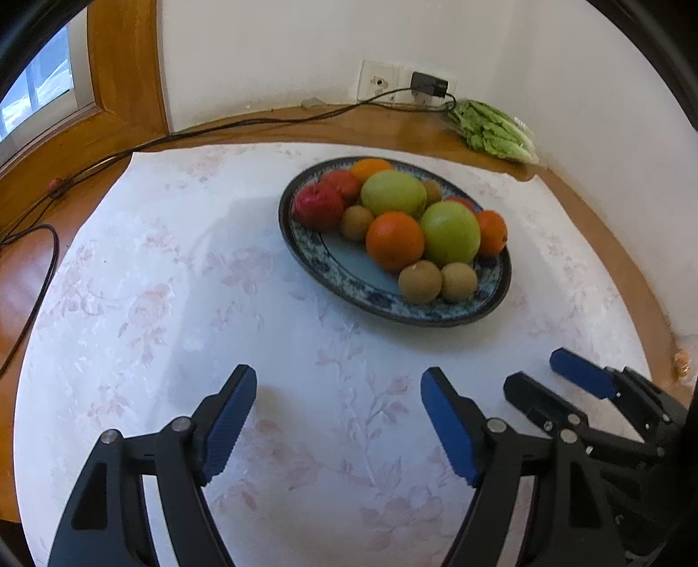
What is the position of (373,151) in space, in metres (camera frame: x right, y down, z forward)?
(0.031, -0.161, 0.301)

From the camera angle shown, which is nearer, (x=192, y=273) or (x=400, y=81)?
(x=192, y=273)

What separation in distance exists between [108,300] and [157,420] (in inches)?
3.64

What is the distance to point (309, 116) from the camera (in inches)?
14.18

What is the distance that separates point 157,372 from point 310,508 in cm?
10.3

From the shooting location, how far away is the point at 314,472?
100mm

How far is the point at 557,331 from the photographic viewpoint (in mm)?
176

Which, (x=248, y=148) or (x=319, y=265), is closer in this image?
(x=319, y=265)

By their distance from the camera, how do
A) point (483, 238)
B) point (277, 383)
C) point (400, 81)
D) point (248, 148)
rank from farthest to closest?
point (400, 81), point (248, 148), point (483, 238), point (277, 383)

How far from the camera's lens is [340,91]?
0.403 m

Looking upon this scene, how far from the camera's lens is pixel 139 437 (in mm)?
58

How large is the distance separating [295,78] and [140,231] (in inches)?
13.94

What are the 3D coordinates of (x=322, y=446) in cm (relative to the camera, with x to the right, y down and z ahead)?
(-1.2, 7.5, 10.8)

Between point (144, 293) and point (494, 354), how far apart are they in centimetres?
22.9

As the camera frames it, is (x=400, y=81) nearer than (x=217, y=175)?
No

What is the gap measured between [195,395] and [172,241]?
115 millimetres

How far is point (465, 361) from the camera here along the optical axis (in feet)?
0.485

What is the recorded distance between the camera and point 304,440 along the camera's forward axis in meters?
0.109

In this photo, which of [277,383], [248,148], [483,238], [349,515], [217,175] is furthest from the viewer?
[248,148]

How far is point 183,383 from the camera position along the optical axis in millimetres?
112

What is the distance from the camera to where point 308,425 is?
0.113 metres

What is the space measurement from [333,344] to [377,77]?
0.501 m

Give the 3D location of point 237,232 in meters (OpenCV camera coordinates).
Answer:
(-0.079, -0.037, 0.180)
